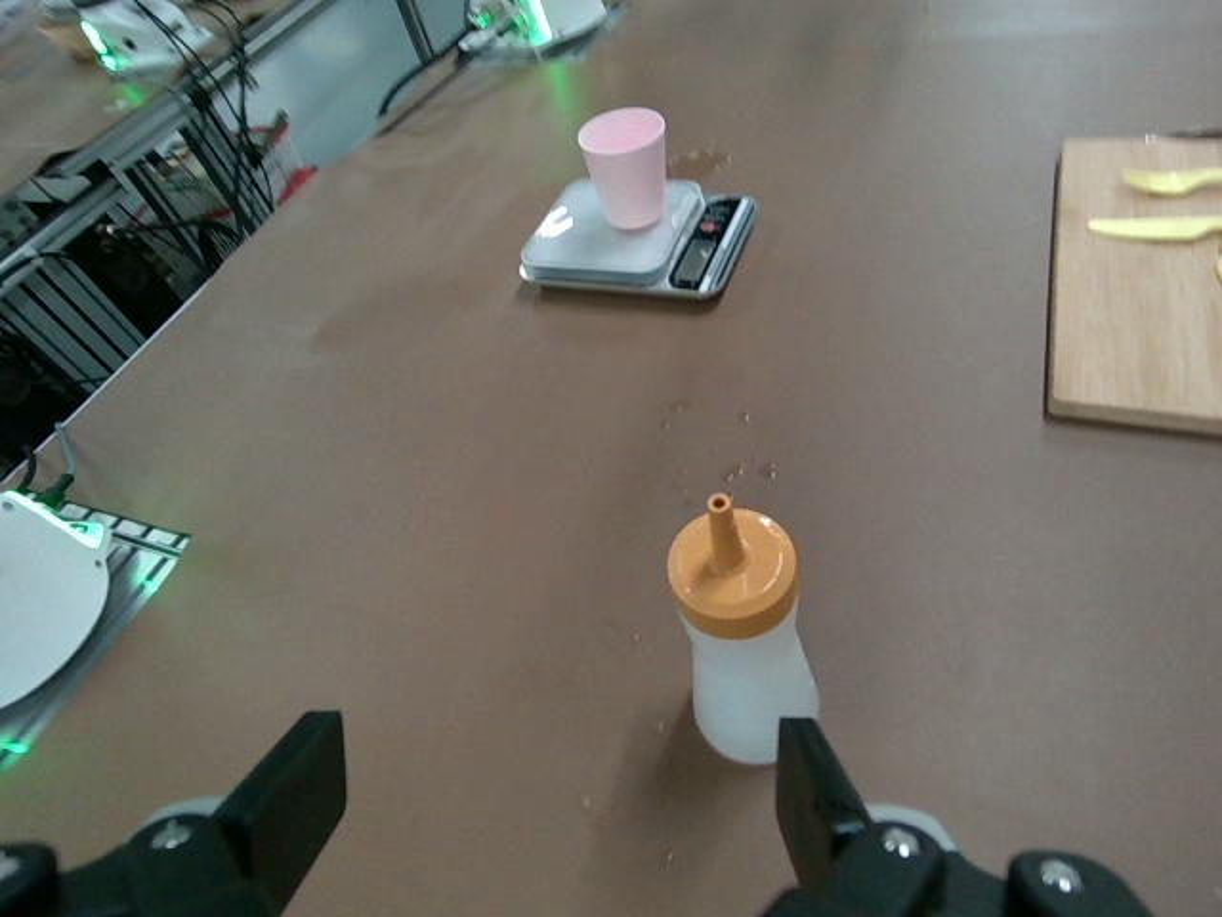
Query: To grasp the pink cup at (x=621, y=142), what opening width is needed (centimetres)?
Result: about 6.6 centimetres
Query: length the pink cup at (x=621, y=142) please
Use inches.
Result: about 3.9 inches
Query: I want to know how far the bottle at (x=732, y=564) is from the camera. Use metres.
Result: about 0.296 metres
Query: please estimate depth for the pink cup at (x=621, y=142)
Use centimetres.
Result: about 63.1 centimetres
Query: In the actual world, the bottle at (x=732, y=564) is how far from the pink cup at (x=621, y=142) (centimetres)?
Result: about 46.1 centimetres
